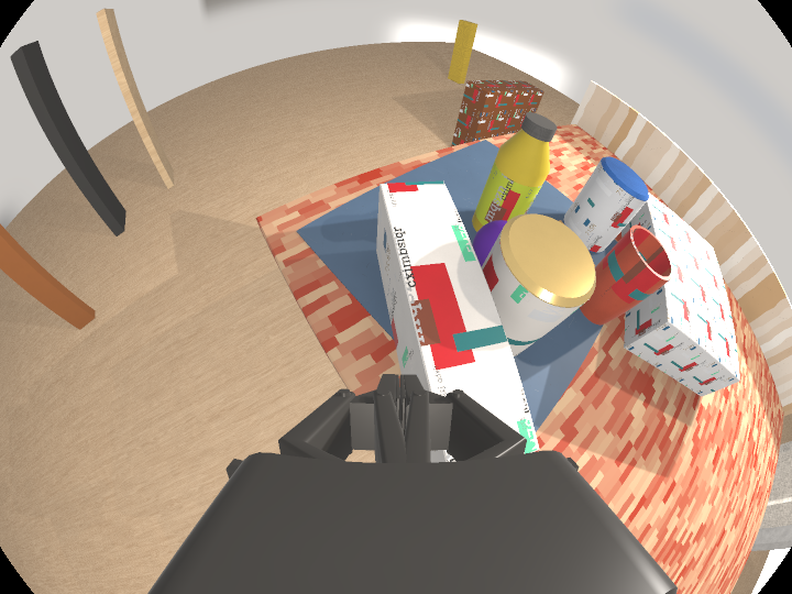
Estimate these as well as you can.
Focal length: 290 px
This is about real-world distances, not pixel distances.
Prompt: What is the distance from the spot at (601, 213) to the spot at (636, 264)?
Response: 10.9 cm

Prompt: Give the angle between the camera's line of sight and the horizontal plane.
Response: 61 degrees

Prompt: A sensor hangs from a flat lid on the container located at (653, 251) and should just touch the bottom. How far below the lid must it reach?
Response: 10.0 cm

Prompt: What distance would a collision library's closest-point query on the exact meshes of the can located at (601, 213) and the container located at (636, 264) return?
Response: 4.7 cm

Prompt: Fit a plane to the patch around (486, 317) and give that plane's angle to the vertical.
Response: 90 degrees

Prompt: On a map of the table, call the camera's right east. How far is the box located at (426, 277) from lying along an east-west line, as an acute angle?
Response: 79 degrees

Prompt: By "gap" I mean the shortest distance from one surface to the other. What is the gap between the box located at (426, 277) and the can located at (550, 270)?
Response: 0.6 cm

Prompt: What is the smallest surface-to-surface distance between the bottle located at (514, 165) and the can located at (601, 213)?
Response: 8.3 cm

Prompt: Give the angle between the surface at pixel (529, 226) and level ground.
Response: 0 degrees

